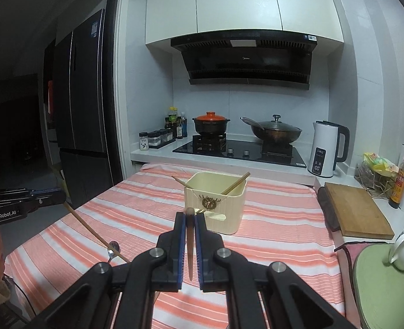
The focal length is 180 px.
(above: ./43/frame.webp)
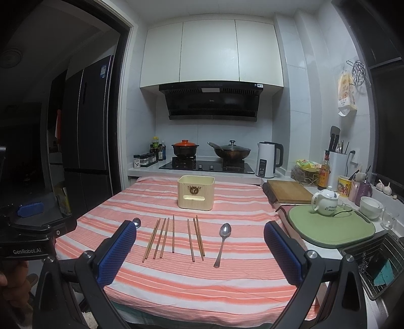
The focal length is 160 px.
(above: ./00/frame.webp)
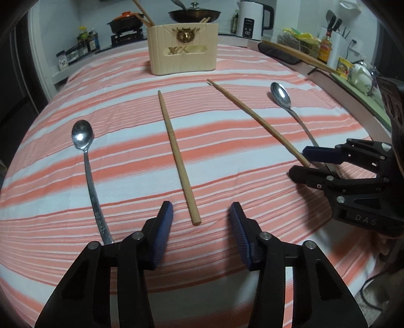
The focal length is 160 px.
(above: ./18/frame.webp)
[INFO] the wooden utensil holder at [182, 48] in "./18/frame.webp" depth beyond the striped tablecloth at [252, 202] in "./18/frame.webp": 5.5 inches.
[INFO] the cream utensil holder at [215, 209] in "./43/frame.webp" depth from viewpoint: 17.9 inches.
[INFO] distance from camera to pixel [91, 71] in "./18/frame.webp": 16.5 inches.
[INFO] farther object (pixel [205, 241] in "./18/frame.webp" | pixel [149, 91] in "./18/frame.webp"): Pixel [149, 91] in "./18/frame.webp".
